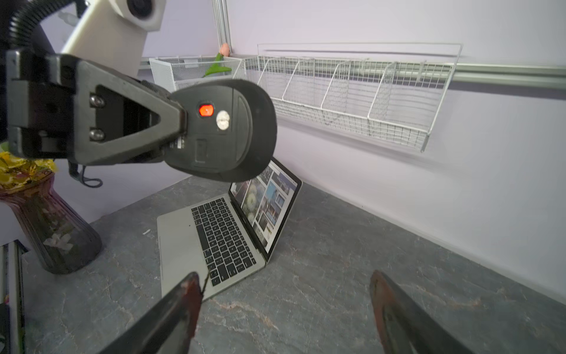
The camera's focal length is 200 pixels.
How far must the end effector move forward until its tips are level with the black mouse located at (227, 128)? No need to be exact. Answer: 5 centimetres
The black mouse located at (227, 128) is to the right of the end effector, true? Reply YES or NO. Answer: NO
